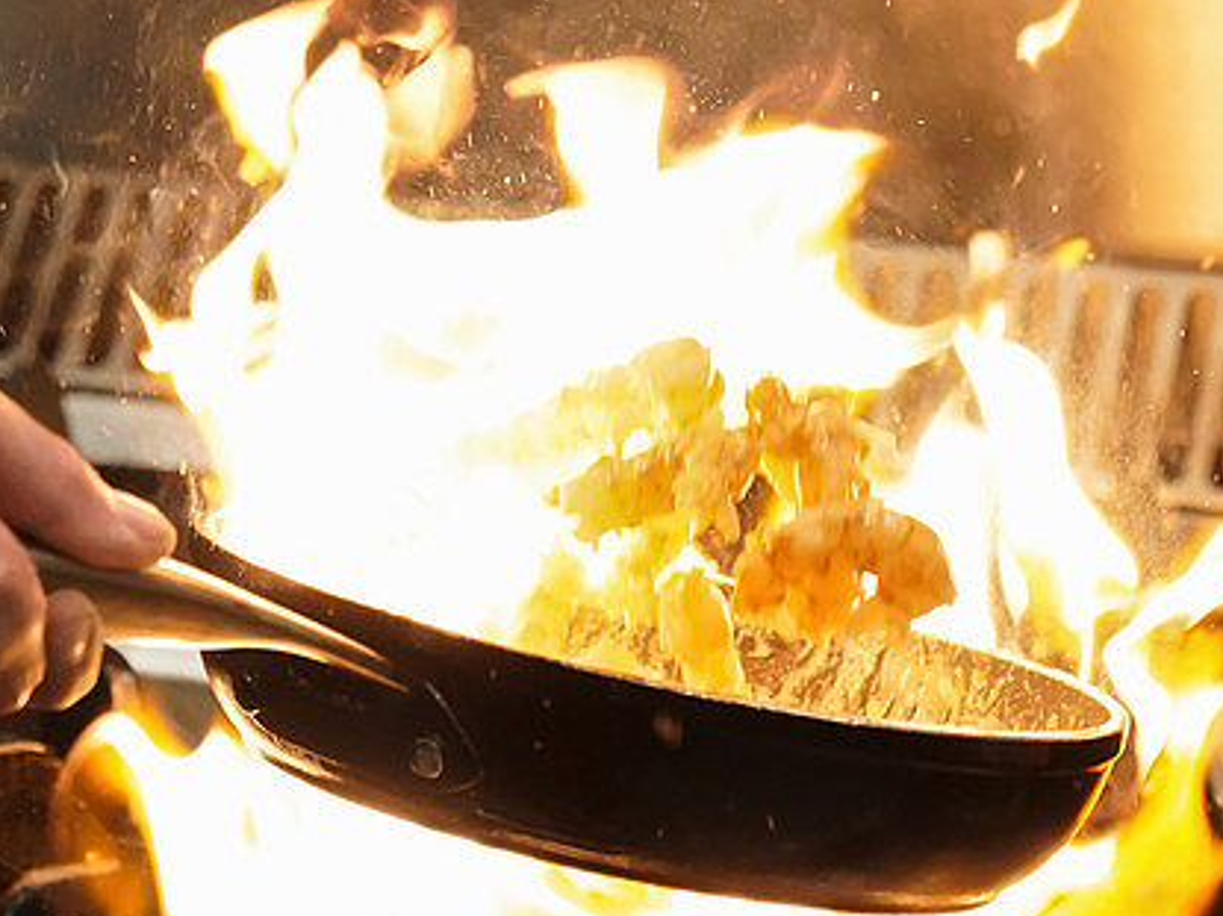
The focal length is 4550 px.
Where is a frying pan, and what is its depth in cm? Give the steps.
Pixel: (640, 746)
Edges: (48, 572), (1080, 814)
Apparent span = sqrt((1080 - 48)^2 + (814 - 572)^2) = 1060 px
True span ≈ 28.6 cm
Distance from the camera = focal length * true span / apparent span = 4550 * 28.6 / 1060 = 122.8 cm
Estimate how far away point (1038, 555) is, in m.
1.549
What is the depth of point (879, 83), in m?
1.585
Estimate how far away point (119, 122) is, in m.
1.623
